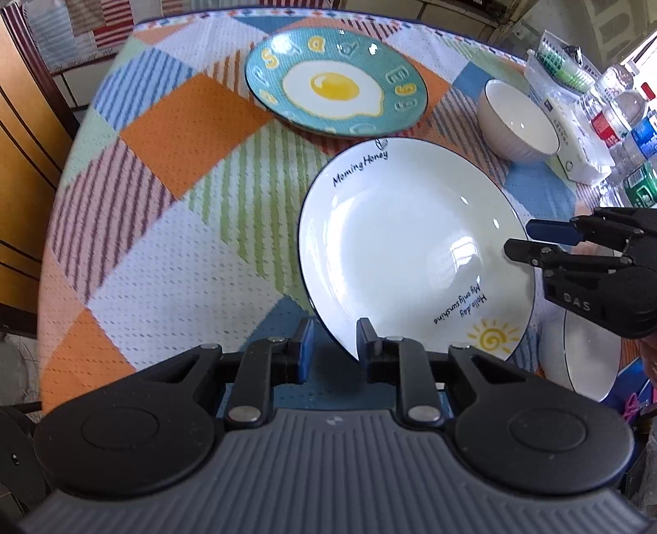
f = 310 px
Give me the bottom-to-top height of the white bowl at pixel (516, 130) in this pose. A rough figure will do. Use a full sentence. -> As it sits, the white bowl at pixel (516, 130) is 0.06 meters tall.
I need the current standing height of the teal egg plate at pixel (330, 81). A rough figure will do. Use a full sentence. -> The teal egg plate at pixel (330, 81) rises 0.03 meters from the tabletop.
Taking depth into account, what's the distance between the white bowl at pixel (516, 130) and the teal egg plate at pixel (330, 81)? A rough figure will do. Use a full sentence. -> The direct distance between the white bowl at pixel (516, 130) and the teal egg plate at pixel (330, 81) works out to 0.25 meters.
